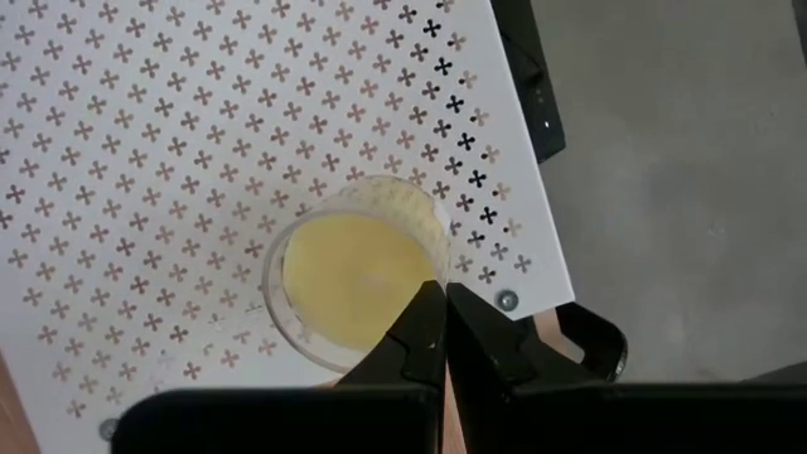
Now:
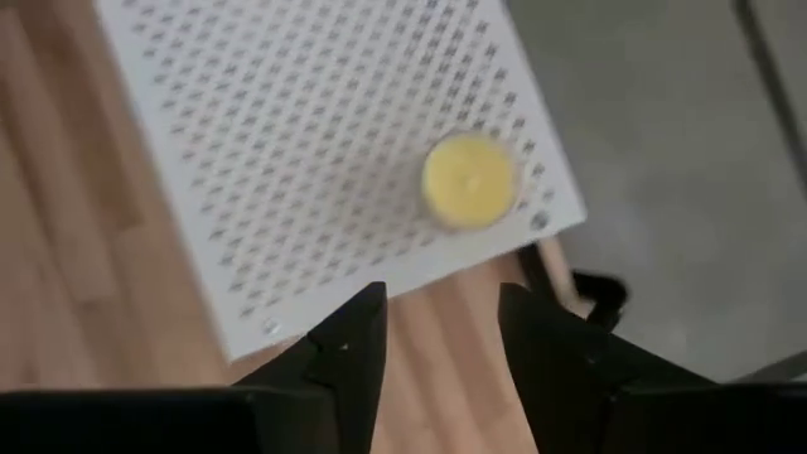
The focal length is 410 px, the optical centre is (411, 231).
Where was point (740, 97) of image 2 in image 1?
[774, 87]
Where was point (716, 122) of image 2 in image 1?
[744, 114]
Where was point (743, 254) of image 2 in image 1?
[754, 258]
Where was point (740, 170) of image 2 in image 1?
[763, 168]
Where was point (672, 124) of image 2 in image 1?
[695, 112]
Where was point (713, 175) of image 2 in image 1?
[732, 172]
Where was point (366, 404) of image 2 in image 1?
on the gripper
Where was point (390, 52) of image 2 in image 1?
[288, 33]
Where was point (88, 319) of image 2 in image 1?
out of view
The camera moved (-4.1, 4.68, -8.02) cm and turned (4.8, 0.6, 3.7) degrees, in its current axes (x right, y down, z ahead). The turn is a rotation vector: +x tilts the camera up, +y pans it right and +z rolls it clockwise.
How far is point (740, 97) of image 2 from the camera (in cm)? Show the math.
Same point in image 1: (774, 87)
Lens distortion: small
Corrected for the turn = (774, 87) rotated by (-4.8, -0.6, -3.7) degrees = (748, 104)
Parallax in x = 748 - 740 = 8 px, too small to triangulate
Depth by eye ~ 139.5 cm
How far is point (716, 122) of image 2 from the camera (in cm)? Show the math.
Same point in image 1: (744, 114)
Lens distortion: small
Corrected for the turn = (744, 114) rotated by (-4.8, -0.6, -3.7) degrees = (723, 131)
Parallax in y = 131 - 122 = 9 px, too small to triangulate
Depth by eye ~ 138.3 cm
